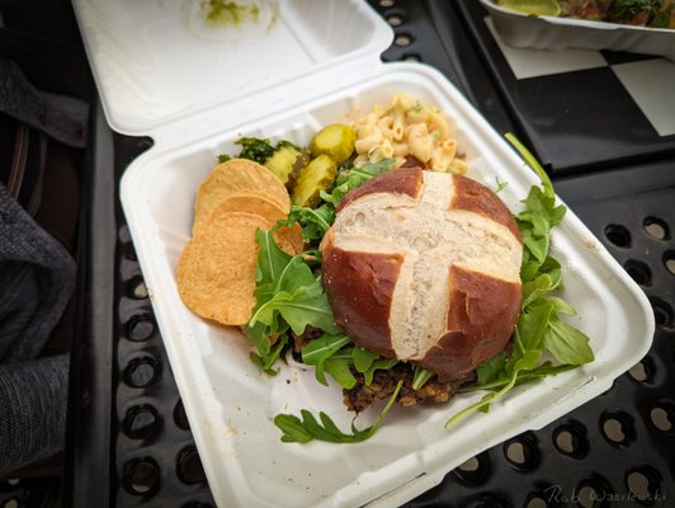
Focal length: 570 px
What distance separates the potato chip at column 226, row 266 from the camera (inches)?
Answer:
The camera is 12.8 inches from the potato chip at column 226, row 266.
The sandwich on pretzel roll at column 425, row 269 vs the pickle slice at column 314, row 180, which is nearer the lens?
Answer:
That would be the sandwich on pretzel roll.
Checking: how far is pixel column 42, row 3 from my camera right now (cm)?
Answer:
Its depth is about 46.4 centimetres.
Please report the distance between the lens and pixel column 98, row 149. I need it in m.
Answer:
It's roughly 0.381 metres from the lens.
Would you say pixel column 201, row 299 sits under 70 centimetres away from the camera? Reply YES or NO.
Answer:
YES
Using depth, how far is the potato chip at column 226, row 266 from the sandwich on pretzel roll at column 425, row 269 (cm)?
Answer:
Close to 12.0 centimetres.
